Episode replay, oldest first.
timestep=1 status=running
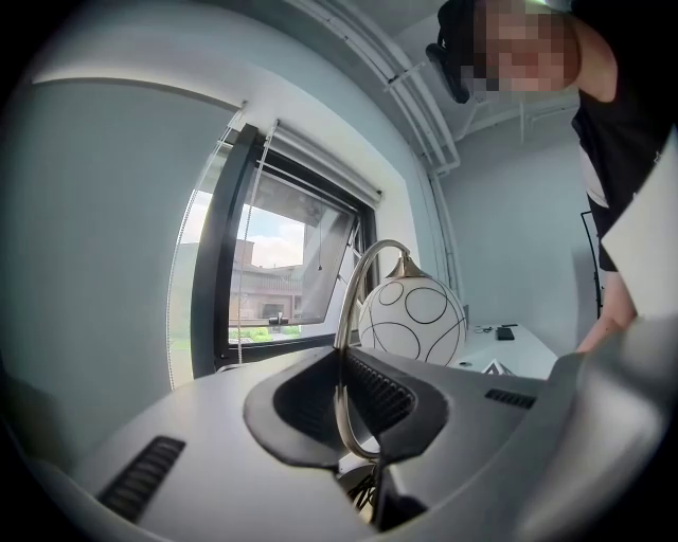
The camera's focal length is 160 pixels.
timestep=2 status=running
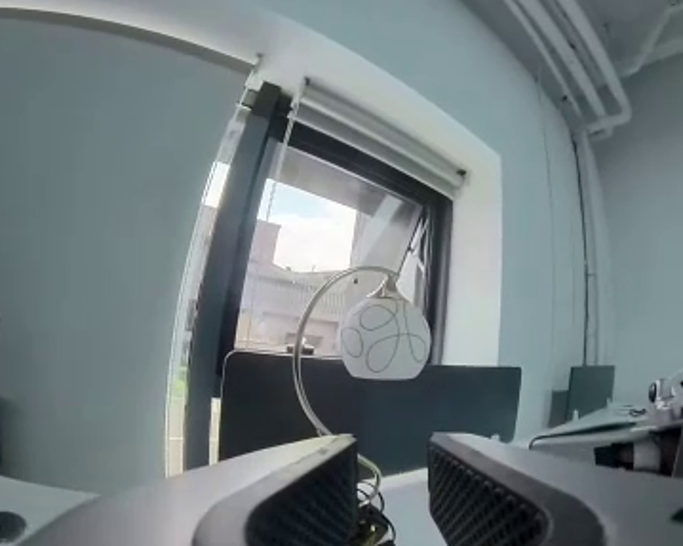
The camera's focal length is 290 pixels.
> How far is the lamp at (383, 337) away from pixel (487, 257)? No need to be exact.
Approx. 78 cm.
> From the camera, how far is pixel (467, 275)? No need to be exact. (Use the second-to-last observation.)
Approx. 153 cm.
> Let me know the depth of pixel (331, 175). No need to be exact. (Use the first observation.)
Approx. 72 cm.
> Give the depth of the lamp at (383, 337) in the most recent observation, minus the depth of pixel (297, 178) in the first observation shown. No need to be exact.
-34 cm.
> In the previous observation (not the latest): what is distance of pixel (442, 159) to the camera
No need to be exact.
Approx. 156 cm.
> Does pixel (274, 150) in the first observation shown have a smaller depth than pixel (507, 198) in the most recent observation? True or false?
True.
